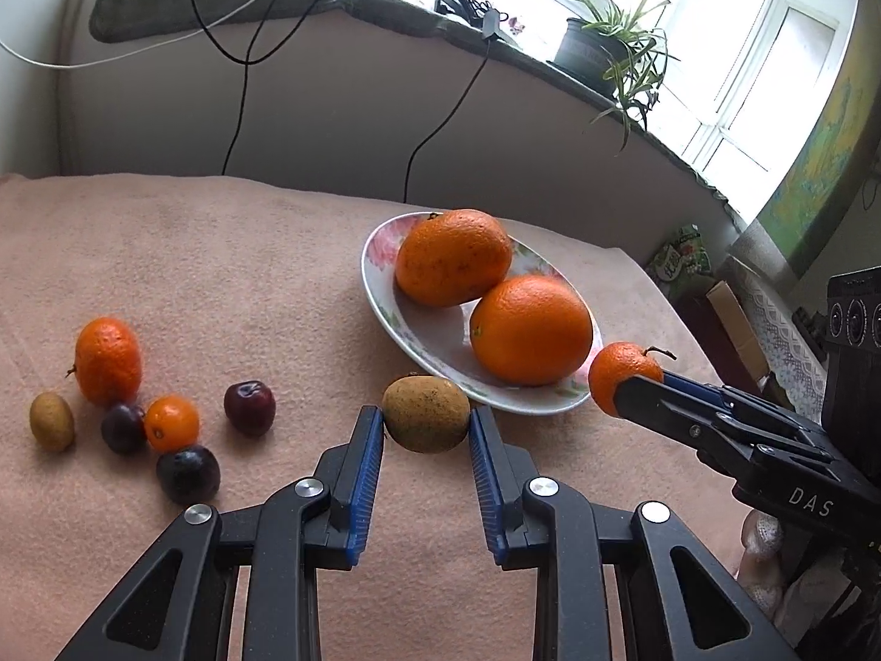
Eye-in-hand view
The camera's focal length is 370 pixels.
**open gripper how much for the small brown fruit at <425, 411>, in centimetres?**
2.7 cm.

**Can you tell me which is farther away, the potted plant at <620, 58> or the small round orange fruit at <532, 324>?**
The potted plant.

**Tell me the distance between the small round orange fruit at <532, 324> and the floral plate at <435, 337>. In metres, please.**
0.061 m.

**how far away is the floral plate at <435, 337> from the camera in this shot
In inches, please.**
8.8 in.

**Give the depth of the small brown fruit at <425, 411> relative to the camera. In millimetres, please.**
112 mm.

